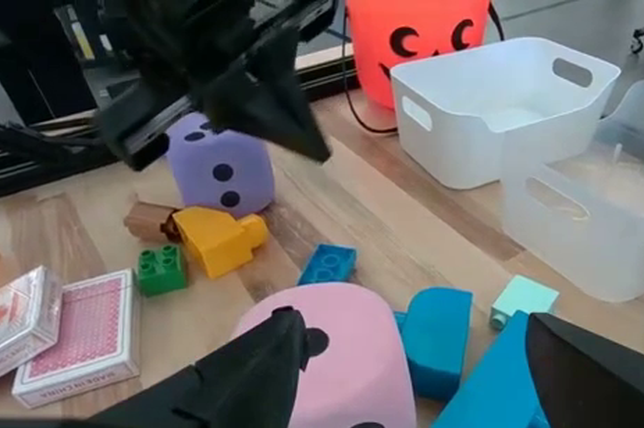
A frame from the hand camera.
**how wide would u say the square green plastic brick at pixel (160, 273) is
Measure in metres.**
About 0.034 metres.

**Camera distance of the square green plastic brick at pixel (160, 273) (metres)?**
About 0.342 metres.

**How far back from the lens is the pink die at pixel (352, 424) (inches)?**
About 7.6 inches.

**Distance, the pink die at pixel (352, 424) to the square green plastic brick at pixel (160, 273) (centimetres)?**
About 21.9 centimetres.

